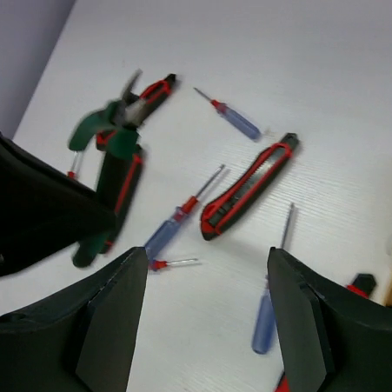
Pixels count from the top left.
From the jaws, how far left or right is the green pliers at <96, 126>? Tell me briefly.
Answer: Maybe 8.5 cm left.
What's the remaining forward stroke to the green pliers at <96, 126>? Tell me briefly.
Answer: 13.8 cm forward.
